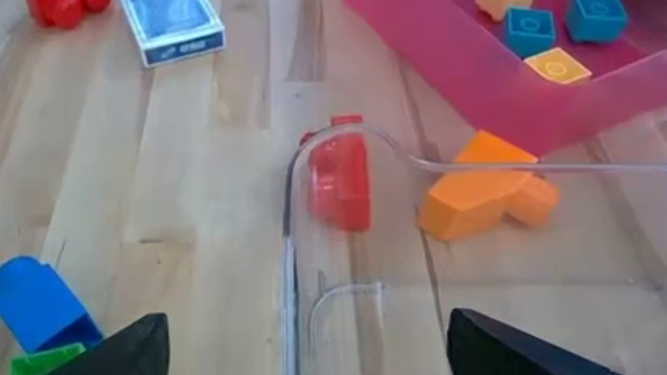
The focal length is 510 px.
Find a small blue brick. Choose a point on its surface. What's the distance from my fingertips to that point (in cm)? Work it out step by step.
Where the fingertips would meet: pixel (321, 342), depth ~ 10.9 cm
Small blue brick: pixel (530, 28), depth ~ 36.8 cm
Ahead = object depth - fingertip depth = 36.8 - 10.9 = 25.9 cm
Right of the fingertips ~ 17.8 cm
Down from the fingertips ~ -18.4 cm
Total distance = sqrt(ahead**2 + right**2 + down**2) = sqrt(25.9**2 + 17.8**2 + (-18.4)**2) = 36.4 cm
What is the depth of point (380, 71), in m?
0.381
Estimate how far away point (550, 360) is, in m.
0.079
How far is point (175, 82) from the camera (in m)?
0.376
